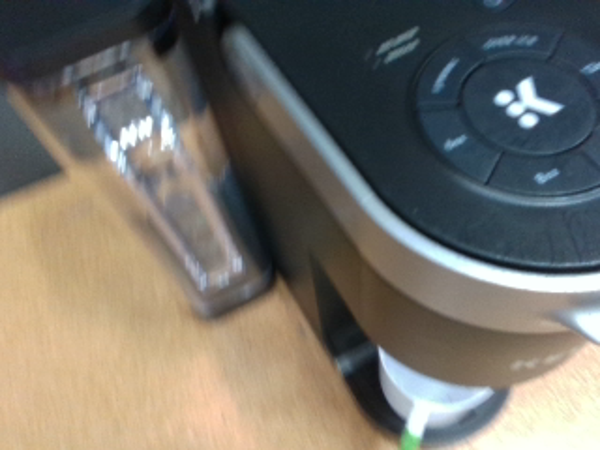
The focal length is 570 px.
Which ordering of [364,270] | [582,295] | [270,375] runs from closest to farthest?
1. [582,295]
2. [364,270]
3. [270,375]

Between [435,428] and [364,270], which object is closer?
[364,270]

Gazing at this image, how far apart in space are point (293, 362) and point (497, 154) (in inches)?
12.53

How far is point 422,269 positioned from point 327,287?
0.602 feet

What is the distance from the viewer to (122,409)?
440 millimetres

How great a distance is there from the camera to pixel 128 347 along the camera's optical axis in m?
0.46

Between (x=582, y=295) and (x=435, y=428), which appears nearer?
(x=582, y=295)

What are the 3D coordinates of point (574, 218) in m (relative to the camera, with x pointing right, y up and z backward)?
(0.070, 0.002, -0.152)

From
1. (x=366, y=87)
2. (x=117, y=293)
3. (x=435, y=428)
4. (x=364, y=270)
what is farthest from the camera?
(x=117, y=293)

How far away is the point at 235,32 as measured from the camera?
7.96 inches

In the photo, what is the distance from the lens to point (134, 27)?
217mm

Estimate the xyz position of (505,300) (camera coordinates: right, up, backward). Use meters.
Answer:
(0.052, -0.020, -0.153)

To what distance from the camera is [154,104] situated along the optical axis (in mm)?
233

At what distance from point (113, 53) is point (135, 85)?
16mm

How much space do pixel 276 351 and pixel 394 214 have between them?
1.036 feet

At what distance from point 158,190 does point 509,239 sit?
0.467ft

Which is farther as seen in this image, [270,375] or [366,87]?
[270,375]

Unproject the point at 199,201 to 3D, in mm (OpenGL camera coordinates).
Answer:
(-48, 10, -251)

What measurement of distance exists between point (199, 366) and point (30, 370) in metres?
0.14

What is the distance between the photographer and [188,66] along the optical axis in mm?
255

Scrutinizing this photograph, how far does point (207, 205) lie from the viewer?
0.843 feet

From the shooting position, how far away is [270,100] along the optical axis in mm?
197

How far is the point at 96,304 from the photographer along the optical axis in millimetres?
484
